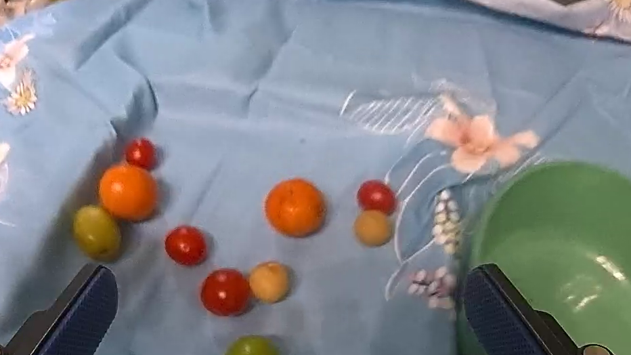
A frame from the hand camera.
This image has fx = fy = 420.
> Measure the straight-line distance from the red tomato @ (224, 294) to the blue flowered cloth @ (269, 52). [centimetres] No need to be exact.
That's roughly 27 cm.
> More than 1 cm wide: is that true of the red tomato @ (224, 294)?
yes
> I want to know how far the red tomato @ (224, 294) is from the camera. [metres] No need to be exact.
About 0.24 m.
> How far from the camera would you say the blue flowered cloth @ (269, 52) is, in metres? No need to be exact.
The depth is 0.44 m.
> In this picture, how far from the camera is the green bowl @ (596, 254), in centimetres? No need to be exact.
25 cm from the camera.
